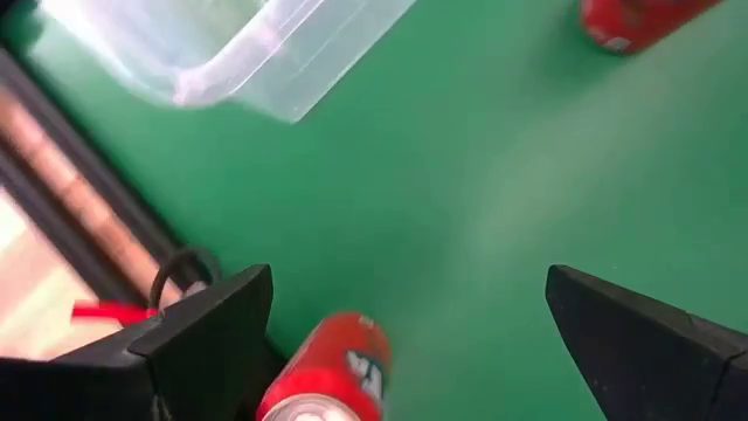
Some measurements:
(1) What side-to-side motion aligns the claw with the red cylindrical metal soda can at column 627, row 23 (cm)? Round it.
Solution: About 14 centimeters right, I think.
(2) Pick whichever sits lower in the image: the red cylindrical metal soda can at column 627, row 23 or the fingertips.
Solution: In the image, the fingertips appear lower than the red cylindrical metal soda can at column 627, row 23.
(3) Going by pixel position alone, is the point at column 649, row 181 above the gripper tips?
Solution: Yes.
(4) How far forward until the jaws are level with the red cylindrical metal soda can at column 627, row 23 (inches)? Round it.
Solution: 6 inches.
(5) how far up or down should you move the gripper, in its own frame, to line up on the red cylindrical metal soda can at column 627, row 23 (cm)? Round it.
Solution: It's 9 centimeters up in the gripper's frame.
